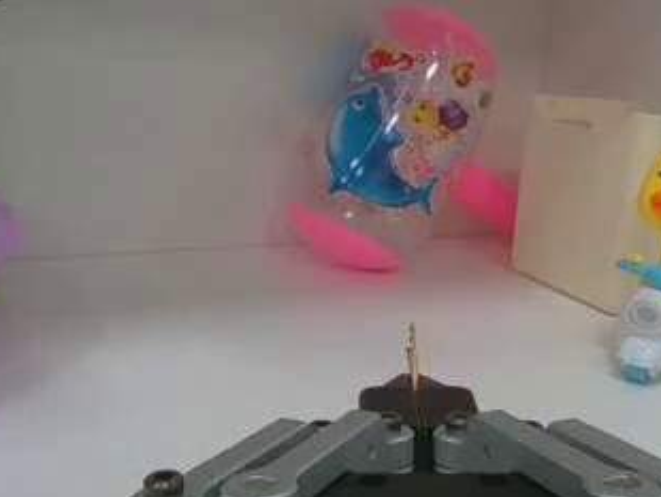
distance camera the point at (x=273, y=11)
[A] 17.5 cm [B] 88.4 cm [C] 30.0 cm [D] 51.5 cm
D
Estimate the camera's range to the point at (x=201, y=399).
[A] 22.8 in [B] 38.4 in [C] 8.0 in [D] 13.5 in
D
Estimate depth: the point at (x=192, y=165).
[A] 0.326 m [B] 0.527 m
B
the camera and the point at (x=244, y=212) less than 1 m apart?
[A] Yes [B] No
A
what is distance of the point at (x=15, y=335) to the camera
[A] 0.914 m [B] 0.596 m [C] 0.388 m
C
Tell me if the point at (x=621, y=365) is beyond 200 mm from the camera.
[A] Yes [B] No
A
